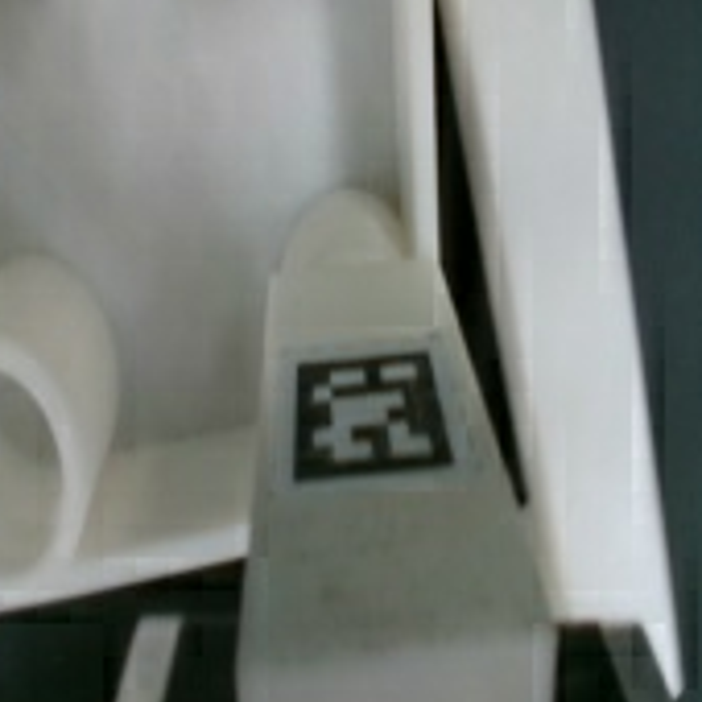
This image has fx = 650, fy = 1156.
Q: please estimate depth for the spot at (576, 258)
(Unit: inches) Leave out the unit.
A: 4.9
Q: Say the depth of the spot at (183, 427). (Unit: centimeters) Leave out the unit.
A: 15.2
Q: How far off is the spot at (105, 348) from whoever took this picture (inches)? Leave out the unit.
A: 5.6
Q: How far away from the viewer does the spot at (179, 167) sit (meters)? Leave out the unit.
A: 0.139
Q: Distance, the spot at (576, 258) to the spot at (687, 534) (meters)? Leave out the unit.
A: 0.071
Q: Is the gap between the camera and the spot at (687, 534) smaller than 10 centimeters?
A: No.
